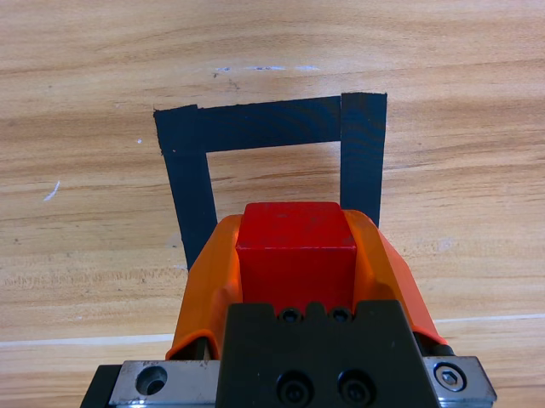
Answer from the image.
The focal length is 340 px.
The distance between the camera and pixel column 494, row 298 comes out to 7 inches.
Pixel column 421, row 202 is at a depth of 7 inches.
Comparing pixel column 315, row 42 with pixel column 473, row 264, the object at greater depth is pixel column 473, row 264.
The distance of pixel column 421, row 202 from pixel column 494, row 298 is about 3 inches.
In this image, pixel column 451, row 171 is behind pixel column 439, row 356 by roughly 3 inches.
The distance between the lens and pixel column 100, row 46 is 5 inches.
The straight-line distance between pixel column 451, row 171 and pixel column 473, row 264 is 2 inches.
